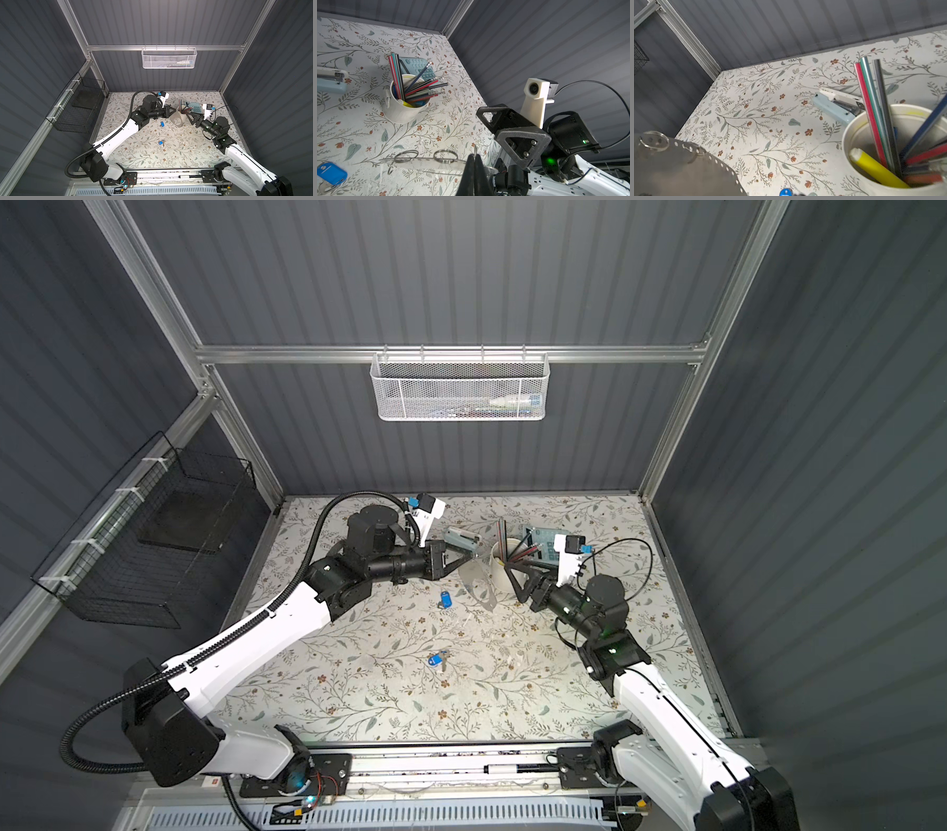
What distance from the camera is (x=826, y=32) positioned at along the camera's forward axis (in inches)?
24.41

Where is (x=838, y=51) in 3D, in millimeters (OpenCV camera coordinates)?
(110, -112, 593)

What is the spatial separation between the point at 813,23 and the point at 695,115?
499 millimetres

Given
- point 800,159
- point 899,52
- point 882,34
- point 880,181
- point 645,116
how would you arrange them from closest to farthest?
point 880,181, point 800,159, point 899,52, point 882,34, point 645,116

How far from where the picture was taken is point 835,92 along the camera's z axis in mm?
463

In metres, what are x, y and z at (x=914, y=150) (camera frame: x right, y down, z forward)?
(0.122, 0.051, 0.282)

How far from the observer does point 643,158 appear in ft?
0.445

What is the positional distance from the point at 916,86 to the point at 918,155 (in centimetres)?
18.9

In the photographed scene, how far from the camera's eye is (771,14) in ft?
2.056

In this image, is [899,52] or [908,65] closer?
[908,65]

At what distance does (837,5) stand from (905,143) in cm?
36.4

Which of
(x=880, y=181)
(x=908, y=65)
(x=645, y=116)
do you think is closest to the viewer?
(x=880, y=181)

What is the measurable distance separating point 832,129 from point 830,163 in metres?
0.067

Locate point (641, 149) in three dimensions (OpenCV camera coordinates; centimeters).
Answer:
(-10.7, 3.6, 13.4)

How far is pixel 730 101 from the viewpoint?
0.683m

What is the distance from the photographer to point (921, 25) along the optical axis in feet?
1.772

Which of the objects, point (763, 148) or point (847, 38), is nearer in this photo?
point (763, 148)

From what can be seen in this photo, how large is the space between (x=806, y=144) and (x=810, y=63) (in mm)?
240

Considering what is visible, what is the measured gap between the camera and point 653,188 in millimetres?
142

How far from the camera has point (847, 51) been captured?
57.7 centimetres

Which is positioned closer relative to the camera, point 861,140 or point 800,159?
point 861,140

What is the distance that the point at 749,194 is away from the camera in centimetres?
42.6

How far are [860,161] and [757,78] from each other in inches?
18.93
